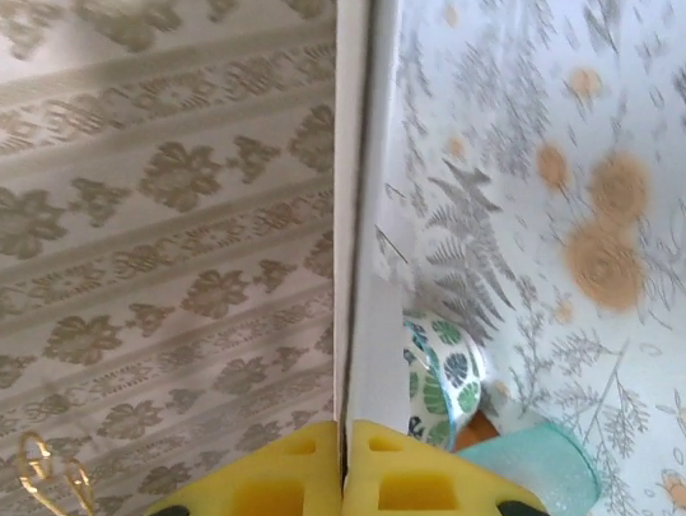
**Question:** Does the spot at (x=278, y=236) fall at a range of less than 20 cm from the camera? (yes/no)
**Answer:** No.

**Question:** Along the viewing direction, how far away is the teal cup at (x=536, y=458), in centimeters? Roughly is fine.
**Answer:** It's about 28 cm away.

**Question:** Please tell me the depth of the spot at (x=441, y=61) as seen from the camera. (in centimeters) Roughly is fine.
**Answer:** 31 cm.

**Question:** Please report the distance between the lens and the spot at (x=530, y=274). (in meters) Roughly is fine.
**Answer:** Its depth is about 0.30 m.

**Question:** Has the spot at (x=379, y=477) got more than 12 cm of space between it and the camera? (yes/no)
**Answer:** No.

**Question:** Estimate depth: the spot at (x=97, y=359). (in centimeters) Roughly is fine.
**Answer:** The spot at (x=97, y=359) sits about 50 cm away.

